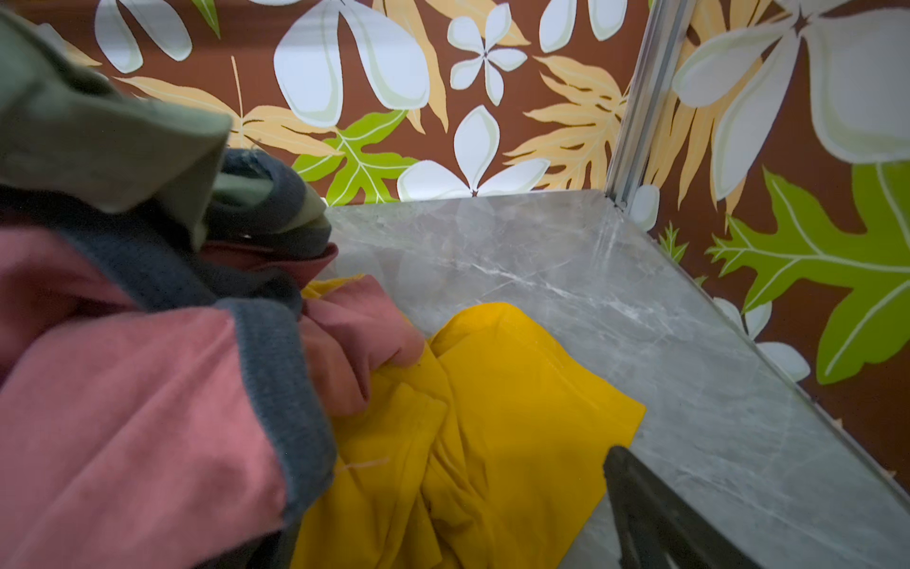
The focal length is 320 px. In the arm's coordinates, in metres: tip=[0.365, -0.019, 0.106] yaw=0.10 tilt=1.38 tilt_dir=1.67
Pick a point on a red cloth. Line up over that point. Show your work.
Red cloth: at (140, 472)
Going straight down, the gripper lands at: (457, 545)
Offset right in the image ≈ -0.056 m
Offset up in the image ≈ -0.016 m, ignoring height (the point only appears above the landing spot because of the viewpoint)
Image right, in the arm's axes = (cos(yaw), sin(yaw)) = (cos(0.10), sin(0.10)) = (0.995, 0.100)
Image up, in the arm's axes = (-sin(yaw), cos(yaw)) = (-0.100, 0.995)
Move = offset right × image right + offset up × image up = -0.056 × (0.995, 0.100) + (-0.016) × (-0.100, 0.995) = (-0.054, -0.022) m
New position = tip + move = (0.365, -0.019) + (-0.054, -0.022) = (0.311, -0.041) m
Distance to move = √((-0.054)² + (-0.022)²) = 0.058 m
Lined up to begin with (within 0.02 m)? 0.058 ≥ 0.02, so no
